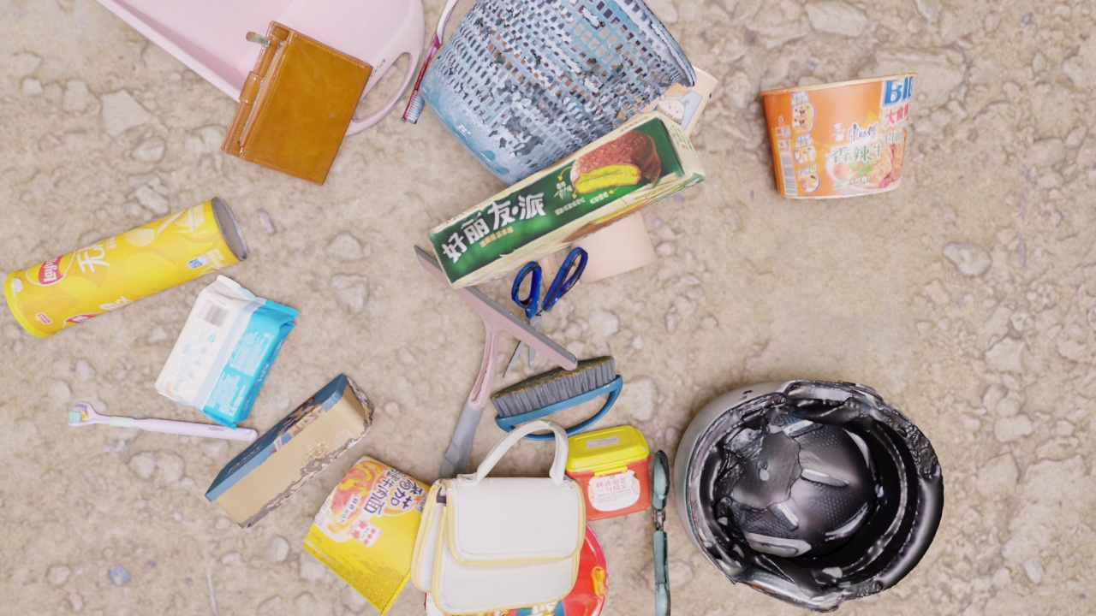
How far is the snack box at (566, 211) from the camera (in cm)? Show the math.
Opposite edges: (439, 263), (690, 139)
Actual size across the line of sight ≈ 25.9 cm
Size in the image = √((690 - 439)² + (263 - 139)²) = 280 px
Focal length ≈ 790 px
Distance from the camera = focal length · actual size / size in the image = 790 · 25.9 / 280 = 73.1 cm
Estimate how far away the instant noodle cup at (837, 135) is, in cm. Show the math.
Opposite edges: (760, 94), (911, 94)
Actual size across the line of sight ≈ 15.6 cm
Size in the image = 911 - 760 = 151 px
Distance from the camera = focal length · actual size / size in the image = 790 · 15.6 / 151 = 81.6 cm
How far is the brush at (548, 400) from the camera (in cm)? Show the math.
Opposite edges: (496, 422), (623, 382)
Actual size across the line of sight ≈ 14.3 cm
Size in the image = √((623 - 496)² + (422 - 382)²) = 133 px
Distance from the camera = focal length · actual size / size in the image = 790 · 14.3 / 133 = 84.9 cm
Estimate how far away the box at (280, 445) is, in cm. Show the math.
Opposite edges: (221, 508), (364, 393)
Actual size across the line of sight ≈ 18.8 cm
Size in the image = √((364 - 221)² + (508 - 393)²) = 184 px
Distance from the camera = focal length · actual size / size in the image = 790 · 18.8 / 184 = 80.7 cm
